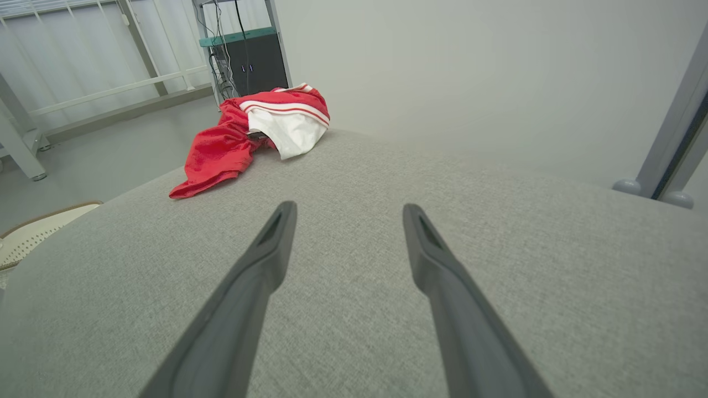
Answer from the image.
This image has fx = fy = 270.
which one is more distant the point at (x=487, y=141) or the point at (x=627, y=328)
point at (x=487, y=141)
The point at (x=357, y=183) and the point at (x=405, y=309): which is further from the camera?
point at (x=357, y=183)
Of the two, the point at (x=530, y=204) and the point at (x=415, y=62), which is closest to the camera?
point at (x=530, y=204)
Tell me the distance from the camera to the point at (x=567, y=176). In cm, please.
51.9
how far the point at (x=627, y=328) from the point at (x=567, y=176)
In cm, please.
47.6
